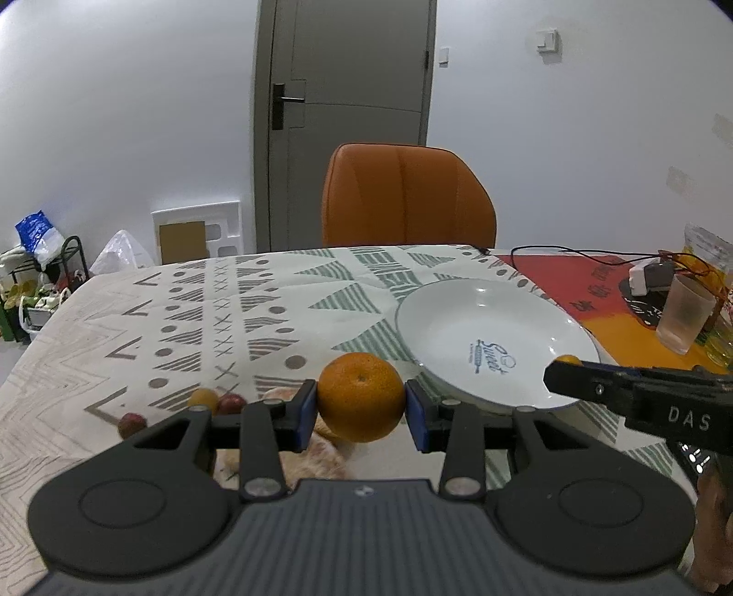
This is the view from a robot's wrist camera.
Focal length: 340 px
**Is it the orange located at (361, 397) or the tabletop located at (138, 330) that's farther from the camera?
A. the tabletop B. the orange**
A

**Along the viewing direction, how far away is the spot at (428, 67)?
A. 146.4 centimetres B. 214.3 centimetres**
A

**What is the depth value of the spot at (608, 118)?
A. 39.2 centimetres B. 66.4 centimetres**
B

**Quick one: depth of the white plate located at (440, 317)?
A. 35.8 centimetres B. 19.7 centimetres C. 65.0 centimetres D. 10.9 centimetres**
A

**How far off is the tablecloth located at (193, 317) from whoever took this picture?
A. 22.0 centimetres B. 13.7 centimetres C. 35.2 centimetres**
C

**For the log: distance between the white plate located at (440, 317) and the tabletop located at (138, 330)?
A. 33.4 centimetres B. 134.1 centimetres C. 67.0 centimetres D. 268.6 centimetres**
A

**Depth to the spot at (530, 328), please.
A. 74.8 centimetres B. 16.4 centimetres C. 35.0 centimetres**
C

